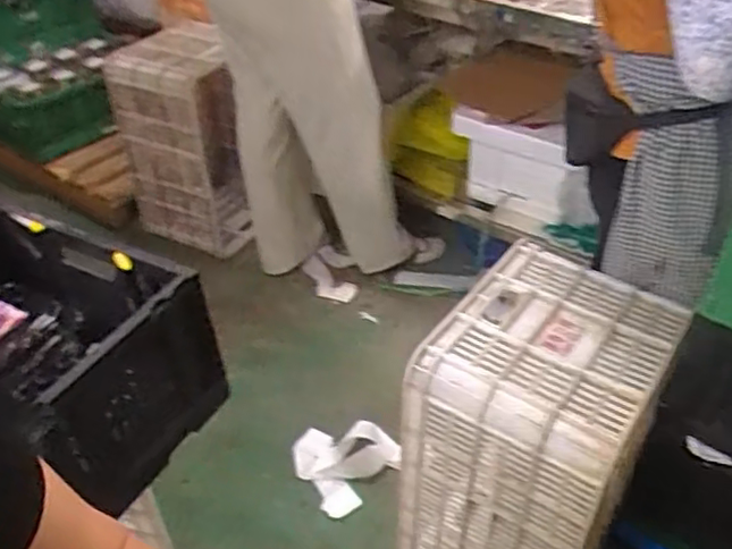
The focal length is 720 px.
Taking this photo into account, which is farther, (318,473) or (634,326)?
(318,473)

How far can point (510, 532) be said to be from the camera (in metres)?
1.164

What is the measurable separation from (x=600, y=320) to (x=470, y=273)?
1096 mm

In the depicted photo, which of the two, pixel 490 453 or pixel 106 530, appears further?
pixel 490 453

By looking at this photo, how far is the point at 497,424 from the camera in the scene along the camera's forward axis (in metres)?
1.044

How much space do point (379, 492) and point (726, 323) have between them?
3.039 feet

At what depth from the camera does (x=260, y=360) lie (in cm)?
202.1

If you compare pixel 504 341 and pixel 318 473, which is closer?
pixel 504 341

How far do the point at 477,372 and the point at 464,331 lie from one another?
3.79 inches

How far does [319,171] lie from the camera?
2353 mm

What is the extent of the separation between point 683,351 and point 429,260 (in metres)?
1.333

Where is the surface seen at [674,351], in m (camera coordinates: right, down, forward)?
(0.451, 0.112, 1.052)

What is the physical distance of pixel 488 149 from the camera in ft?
6.986

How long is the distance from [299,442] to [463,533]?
59.7 centimetres

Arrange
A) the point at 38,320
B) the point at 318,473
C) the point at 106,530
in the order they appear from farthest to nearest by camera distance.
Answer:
the point at 318,473 → the point at 38,320 → the point at 106,530

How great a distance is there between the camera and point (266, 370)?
2006 millimetres

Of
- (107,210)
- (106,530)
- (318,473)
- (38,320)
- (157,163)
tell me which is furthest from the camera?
(107,210)

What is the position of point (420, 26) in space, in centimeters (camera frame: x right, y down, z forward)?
(18.9, -86.0, 249.3)

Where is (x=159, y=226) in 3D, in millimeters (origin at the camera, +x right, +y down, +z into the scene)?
(-729, -170, 2539)

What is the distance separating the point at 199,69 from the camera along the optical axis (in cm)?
224.9

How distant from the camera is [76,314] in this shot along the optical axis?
1067 millimetres

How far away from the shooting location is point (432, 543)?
1348 millimetres

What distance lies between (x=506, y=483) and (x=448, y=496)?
0.158 meters
